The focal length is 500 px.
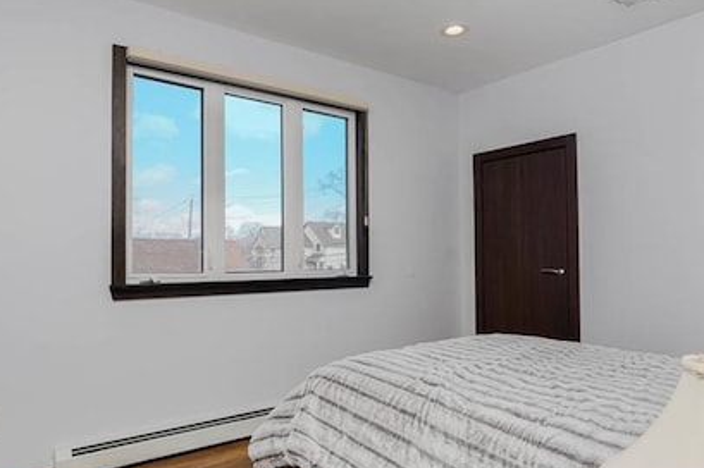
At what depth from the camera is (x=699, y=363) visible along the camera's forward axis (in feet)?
2.25

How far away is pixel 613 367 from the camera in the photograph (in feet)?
6.85

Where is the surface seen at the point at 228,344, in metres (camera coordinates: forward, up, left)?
(3.06, -0.69, 0.78)

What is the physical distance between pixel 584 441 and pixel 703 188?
254 centimetres

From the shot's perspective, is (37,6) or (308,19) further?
(308,19)

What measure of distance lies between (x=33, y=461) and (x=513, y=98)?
4.04 metres

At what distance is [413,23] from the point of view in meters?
3.19

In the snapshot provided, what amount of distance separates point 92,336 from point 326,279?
156 centimetres

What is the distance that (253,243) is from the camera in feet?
10.8

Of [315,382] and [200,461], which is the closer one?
[315,382]

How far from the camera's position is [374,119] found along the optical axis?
3.95 metres

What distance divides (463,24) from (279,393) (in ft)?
8.68

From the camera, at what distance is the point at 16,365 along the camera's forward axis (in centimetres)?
231

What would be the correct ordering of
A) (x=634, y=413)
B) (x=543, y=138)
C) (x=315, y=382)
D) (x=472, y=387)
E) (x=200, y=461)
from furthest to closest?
(x=543, y=138)
(x=200, y=461)
(x=315, y=382)
(x=472, y=387)
(x=634, y=413)

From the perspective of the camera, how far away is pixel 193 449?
2794 mm

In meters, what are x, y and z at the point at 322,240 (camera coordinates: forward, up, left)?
(3.68, -0.05, 0.22)

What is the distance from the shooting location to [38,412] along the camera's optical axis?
236 cm

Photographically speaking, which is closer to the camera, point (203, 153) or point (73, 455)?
point (73, 455)

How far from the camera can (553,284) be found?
3817 millimetres

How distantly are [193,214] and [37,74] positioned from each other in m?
1.08

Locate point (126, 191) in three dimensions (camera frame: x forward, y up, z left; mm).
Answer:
(2726, 234, 1264)

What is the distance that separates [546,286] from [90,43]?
3.42 meters

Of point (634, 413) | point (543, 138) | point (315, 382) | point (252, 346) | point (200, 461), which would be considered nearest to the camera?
point (634, 413)
